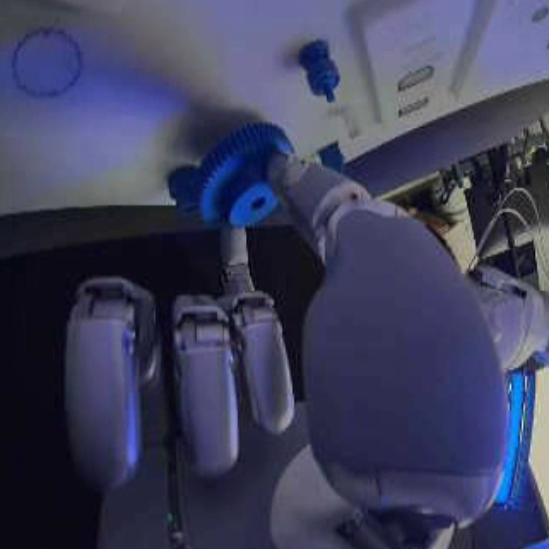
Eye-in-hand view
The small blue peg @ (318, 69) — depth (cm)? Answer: 8.2 cm, roughly.
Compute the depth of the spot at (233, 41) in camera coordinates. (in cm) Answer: Maybe 6.9 cm.
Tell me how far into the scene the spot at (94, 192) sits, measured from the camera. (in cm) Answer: 11.5 cm from the camera.
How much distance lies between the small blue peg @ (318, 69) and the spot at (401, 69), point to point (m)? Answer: Approximately 0.055 m.
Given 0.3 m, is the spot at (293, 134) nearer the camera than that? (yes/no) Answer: Yes
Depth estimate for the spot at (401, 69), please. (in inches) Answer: Depth: 3.7 in.
